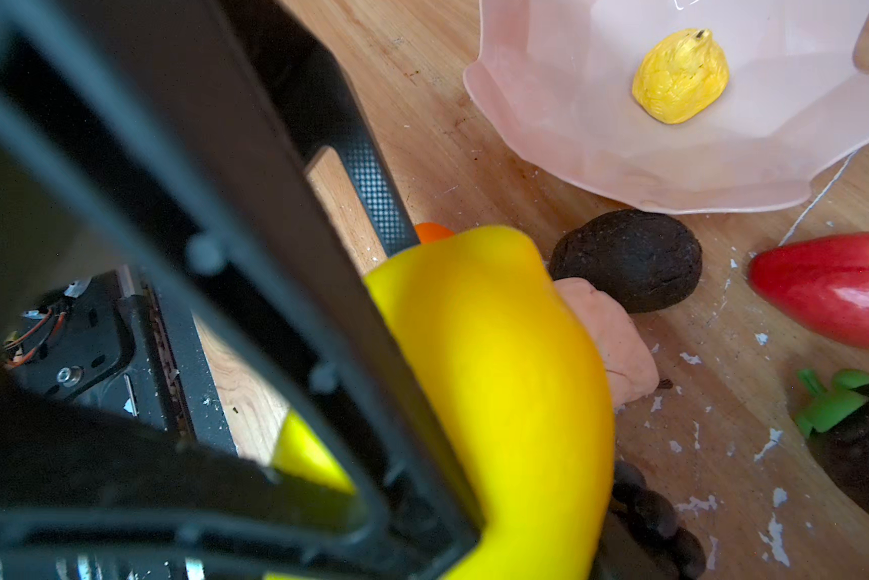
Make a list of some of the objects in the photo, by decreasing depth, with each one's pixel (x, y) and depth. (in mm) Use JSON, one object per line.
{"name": "small yellow clay fruit", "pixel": [687, 71], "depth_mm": 228}
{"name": "dark brown avocado", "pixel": [645, 262], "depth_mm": 182}

